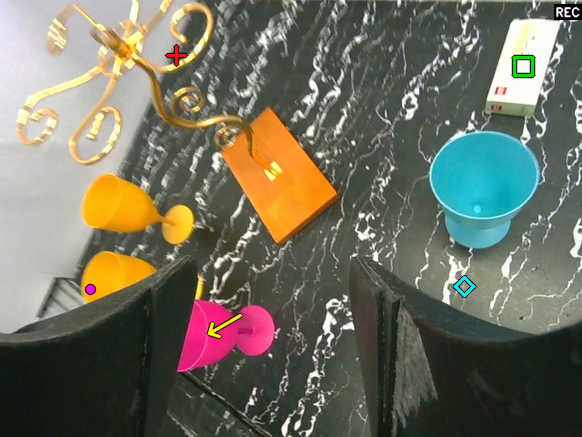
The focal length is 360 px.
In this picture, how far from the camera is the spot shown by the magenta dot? 50.3 centimetres.
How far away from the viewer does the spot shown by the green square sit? 43.6 centimetres.
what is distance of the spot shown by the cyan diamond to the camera 44.2 centimetres.
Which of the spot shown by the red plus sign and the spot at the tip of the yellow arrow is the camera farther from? The spot shown by the red plus sign.
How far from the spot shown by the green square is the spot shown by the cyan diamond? 28.1 centimetres.
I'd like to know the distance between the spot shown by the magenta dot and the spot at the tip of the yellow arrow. 22.3 centimetres.
